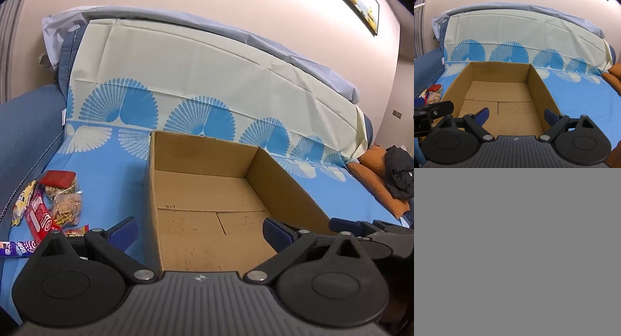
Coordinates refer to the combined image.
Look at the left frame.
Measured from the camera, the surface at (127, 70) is 0.535 metres away.
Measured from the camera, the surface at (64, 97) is 0.473 metres away.
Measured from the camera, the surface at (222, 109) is 0.692 metres away.
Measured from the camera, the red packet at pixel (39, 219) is 0.229 metres away.
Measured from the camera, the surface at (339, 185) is 0.766 metres away.
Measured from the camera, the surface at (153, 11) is 0.480 metres away.
